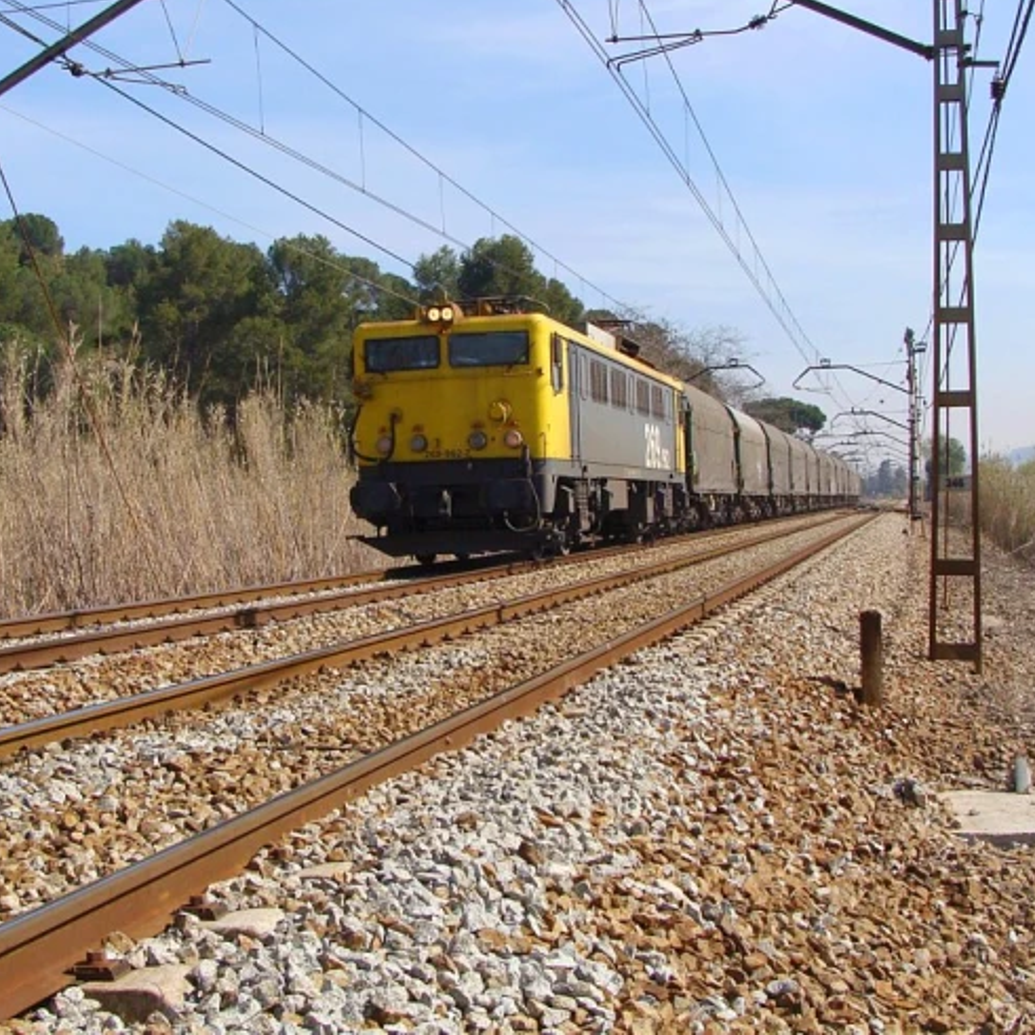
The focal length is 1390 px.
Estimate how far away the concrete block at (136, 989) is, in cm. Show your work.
Edge pixels: (84, 995), (190, 982)
Real size ≈ 24.8 cm
Size in pixels = sqrt((190 - 84)^2 + (995 - 982)^2) = 107 px
Distance from the camera = focal length * real size / size in pixels = 1390 * 24.8 / 107 = 322.2 cm
